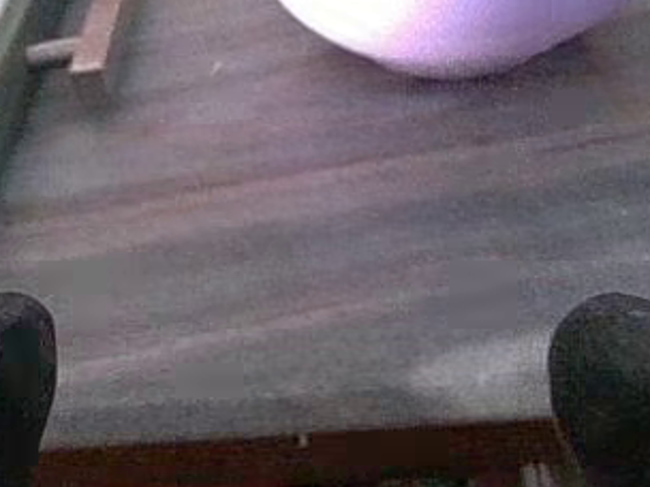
### the spot at (518, 387) vs the spot at (41, 432), which is further away
Use a full sentence.
In terms of distance to the camera, between the spot at (518, 387) and the spot at (41, 432) the larger belongs to the spot at (518, 387).

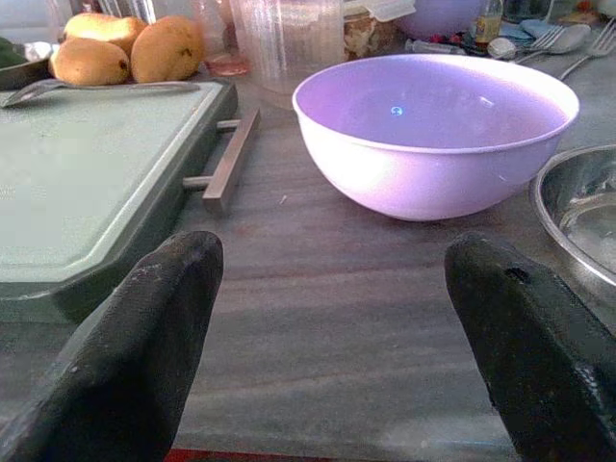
### the spot at (365, 351) vs the spot at (88, 249), which is further away
Use a full sentence.
In terms of distance to the camera, between the spot at (365, 351) and the spot at (88, 249) the larger belongs to the spot at (88, 249).

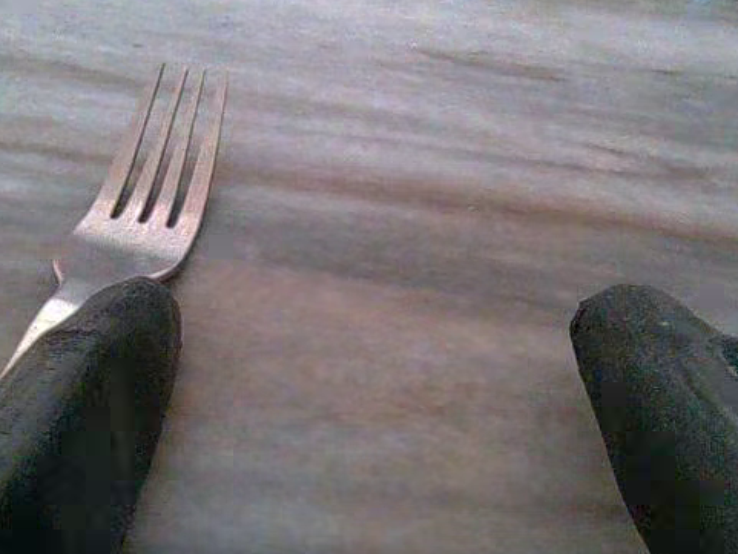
### the spot at (668, 346) vs the spot at (516, 415), which is further away
Use a full sentence.
In terms of distance to the camera, between the spot at (668, 346) and the spot at (516, 415) the larger belongs to the spot at (516, 415).

